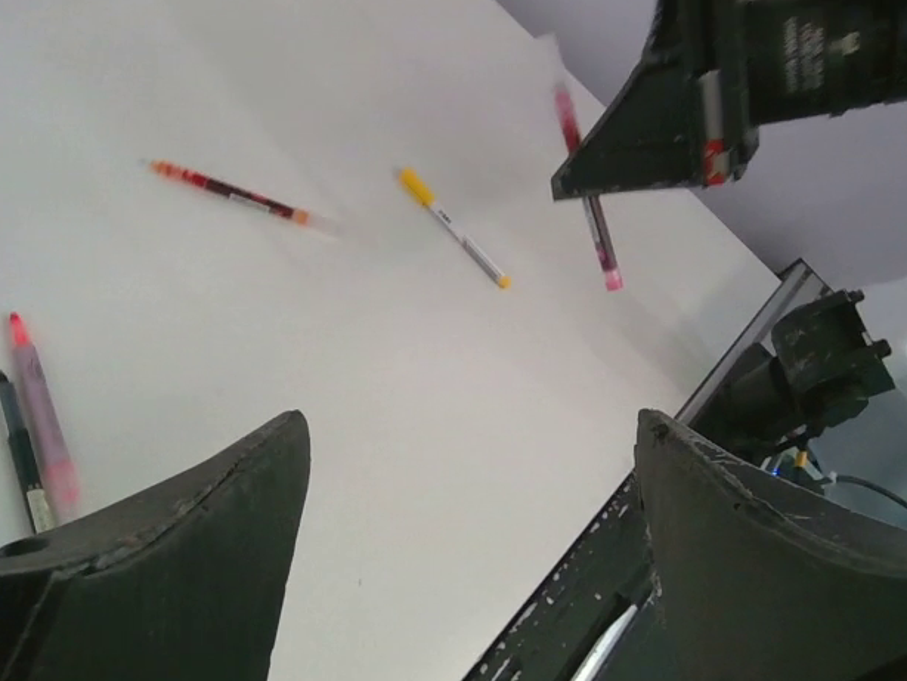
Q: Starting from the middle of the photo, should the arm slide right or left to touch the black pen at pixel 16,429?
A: Left.
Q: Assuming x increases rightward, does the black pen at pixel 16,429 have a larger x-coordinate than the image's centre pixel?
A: No.
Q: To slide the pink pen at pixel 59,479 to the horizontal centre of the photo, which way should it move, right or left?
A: Right.
